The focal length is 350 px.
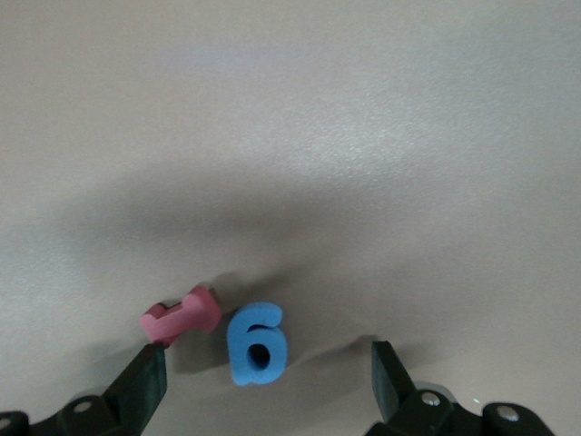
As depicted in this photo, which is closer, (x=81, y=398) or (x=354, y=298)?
(x=81, y=398)

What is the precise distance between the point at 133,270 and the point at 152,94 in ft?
0.24

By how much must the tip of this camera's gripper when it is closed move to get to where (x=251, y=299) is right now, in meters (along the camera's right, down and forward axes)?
(-0.007, -0.026, -0.014)

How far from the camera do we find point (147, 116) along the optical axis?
14.3 centimetres

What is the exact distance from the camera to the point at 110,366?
0.15m

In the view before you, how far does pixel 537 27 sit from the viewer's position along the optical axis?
140mm

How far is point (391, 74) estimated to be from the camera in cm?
14.1

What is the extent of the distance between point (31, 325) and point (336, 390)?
0.14 m

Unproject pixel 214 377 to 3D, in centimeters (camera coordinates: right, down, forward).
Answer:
(-3.4, 6.9, 15.3)

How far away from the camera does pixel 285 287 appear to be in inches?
5.89

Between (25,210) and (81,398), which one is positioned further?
(25,210)

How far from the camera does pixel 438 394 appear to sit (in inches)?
4.09

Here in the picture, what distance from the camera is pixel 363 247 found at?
14.8 cm

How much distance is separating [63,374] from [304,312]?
4.32 inches

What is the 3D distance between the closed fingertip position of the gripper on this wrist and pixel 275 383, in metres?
0.02

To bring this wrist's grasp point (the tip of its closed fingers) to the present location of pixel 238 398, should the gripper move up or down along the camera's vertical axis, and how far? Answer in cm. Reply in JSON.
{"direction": "down", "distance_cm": 1.9}

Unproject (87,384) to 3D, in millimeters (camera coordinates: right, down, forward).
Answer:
(-91, 73, 153)

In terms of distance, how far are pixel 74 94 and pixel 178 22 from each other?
5.1 cm

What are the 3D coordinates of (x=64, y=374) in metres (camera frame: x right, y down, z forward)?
(-0.100, 0.068, 0.153)

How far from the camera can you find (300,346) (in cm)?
15.2

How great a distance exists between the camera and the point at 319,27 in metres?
0.14

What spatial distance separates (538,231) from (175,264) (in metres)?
0.15

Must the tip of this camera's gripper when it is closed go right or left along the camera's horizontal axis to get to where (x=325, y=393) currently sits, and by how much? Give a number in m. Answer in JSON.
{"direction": "right", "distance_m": 0.025}

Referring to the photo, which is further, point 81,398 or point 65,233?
point 65,233

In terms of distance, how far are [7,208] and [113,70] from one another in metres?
0.07
